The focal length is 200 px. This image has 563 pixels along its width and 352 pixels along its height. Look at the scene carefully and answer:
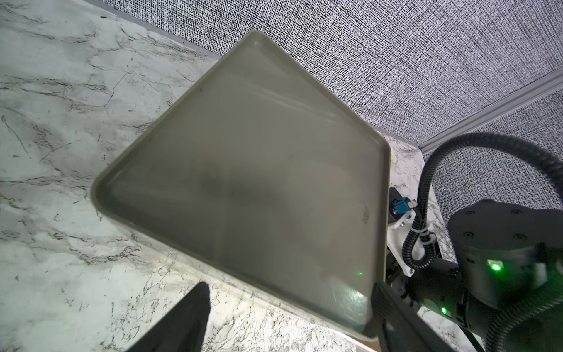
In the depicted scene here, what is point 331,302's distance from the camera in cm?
13.7

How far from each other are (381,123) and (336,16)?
39.1 centimetres

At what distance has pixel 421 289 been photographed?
219mm

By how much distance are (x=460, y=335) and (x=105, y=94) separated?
0.922 metres

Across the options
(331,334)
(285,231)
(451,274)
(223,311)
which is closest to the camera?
(285,231)

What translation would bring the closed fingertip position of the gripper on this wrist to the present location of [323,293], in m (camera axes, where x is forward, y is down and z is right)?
(0.042, 0.025, 0.026)

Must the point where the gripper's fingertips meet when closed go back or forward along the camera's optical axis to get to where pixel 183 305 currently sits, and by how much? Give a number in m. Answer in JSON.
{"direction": "back", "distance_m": 0.019}

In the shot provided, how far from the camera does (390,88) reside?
1.902 ft

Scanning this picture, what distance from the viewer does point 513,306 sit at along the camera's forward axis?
147 millimetres

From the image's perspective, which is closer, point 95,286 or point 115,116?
point 95,286

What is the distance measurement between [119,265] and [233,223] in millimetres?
224

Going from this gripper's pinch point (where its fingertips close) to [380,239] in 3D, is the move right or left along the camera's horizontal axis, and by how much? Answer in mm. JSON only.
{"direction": "right", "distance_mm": 86}

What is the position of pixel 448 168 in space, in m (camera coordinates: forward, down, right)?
(0.745, -0.035, 0.618)

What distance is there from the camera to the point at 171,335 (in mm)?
66

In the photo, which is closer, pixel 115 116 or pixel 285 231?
pixel 285 231

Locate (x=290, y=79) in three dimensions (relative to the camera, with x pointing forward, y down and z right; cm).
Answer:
(19.7, -9.2, 0.5)

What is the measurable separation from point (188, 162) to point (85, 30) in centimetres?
39.1

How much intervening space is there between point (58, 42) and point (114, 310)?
0.367m

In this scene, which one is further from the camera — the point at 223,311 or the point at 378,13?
the point at 378,13

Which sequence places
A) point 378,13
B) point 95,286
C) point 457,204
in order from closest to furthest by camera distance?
point 95,286
point 378,13
point 457,204

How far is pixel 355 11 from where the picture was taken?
1.367 ft

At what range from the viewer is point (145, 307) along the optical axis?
0.241m

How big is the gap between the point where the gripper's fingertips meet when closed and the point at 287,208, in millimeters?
59

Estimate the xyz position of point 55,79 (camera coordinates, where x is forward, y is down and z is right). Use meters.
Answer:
(0.274, -0.130, -0.323)

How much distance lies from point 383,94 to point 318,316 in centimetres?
63.6

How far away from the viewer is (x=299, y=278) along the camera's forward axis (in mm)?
132

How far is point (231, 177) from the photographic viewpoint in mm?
133
